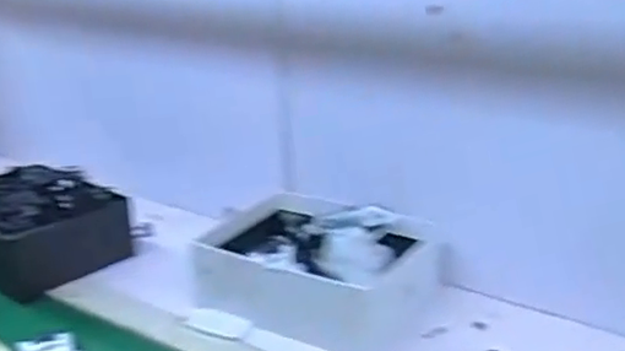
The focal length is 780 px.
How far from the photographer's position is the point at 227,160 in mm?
1557

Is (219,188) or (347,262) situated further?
(219,188)

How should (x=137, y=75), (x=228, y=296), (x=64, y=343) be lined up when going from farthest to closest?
(x=137, y=75), (x=228, y=296), (x=64, y=343)

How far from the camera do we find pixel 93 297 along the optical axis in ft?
3.104

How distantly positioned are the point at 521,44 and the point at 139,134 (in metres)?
0.905

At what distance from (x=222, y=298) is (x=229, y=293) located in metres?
0.011

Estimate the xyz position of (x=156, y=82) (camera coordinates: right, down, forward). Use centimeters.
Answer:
(-30.7, -18.0, 154.6)

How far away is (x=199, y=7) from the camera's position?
149.5cm

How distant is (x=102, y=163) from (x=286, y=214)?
0.707 meters

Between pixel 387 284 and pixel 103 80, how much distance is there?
35.69 inches

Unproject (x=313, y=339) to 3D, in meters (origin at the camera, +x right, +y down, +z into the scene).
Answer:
(0.001, 0.182, 0.852)

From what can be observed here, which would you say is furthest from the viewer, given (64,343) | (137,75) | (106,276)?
(137,75)

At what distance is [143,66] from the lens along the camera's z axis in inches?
60.55

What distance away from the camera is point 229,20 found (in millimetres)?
1492

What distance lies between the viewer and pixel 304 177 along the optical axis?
1.051m

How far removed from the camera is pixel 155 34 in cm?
152.2

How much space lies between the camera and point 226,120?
1.548 m

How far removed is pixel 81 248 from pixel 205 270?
0.819 feet

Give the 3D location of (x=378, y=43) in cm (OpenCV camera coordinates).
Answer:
(7.7, -15.3, 92.1)

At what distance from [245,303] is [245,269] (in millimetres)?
39

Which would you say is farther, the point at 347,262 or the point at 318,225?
the point at 318,225

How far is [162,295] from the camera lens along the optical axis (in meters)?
0.935

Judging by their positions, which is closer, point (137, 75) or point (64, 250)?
point (64, 250)
